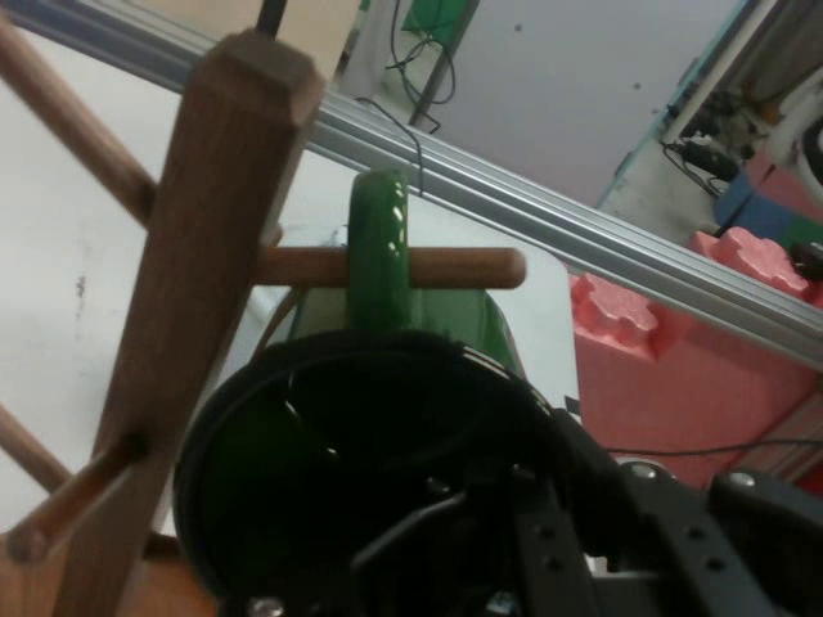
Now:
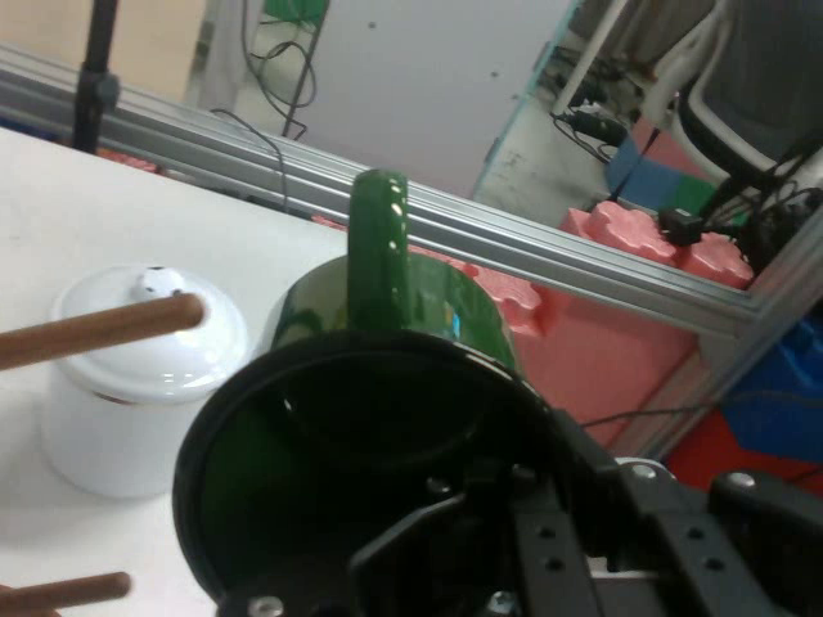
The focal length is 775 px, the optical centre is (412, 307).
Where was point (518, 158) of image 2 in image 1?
[625, 183]
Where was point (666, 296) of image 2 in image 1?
[797, 330]
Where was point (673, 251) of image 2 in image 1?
[805, 285]
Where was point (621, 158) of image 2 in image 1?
[733, 192]
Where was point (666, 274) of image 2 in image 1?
[797, 307]
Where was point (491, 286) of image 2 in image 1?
[607, 302]
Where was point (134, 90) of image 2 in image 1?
hidden
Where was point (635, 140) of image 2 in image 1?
[749, 176]
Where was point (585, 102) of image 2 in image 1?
[697, 133]
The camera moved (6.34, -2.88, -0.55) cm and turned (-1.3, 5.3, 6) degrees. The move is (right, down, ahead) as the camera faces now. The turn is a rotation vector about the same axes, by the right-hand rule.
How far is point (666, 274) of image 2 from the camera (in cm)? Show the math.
Same point in image 1: (797, 307)
Lens distortion: small
Corrected for the turn = (797, 307) rotated by (1.3, -5.3, -6) degrees = (709, 255)
Parallax in x = 709 - 666 = 43 px
Pixels from centre = 709 - 412 = 297 px
Depth = (focal length * move right - pixels from centre * move ahead) / parallax = (775 * 6.34 - 297 * (-0.55)) / 43 = (4913.5 - (-163.35)) / 43 = 5076.85 / 43 = 118.1 cm
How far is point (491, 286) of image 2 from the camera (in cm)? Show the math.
Same point in image 1: (607, 302)
Lens distortion: small
Corrected for the turn = (607, 302) rotated by (1.3, -5.3, -6) degrees = (530, 268)
Parallax in x = 530 - 491 = 39 px
Pixels from centre = 530 - 412 = 118 px
Depth = (focal length * move right - pixels from centre * move ahead) / parallax = (775 * 6.34 - 118 * (-0.55)) / 39 = (4913.5 - (-64.9)) / 39 = 4978.4 / 39 = 127.7 cm
